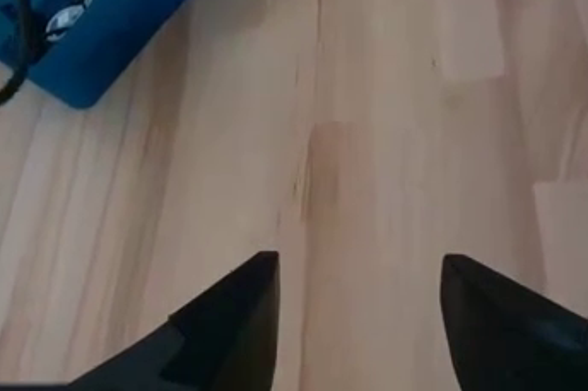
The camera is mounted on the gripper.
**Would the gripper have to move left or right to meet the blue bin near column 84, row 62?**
Left

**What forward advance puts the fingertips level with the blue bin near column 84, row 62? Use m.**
0.359 metres

